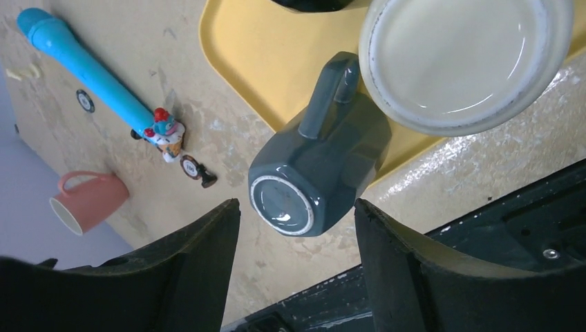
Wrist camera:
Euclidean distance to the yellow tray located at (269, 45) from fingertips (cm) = 18.2
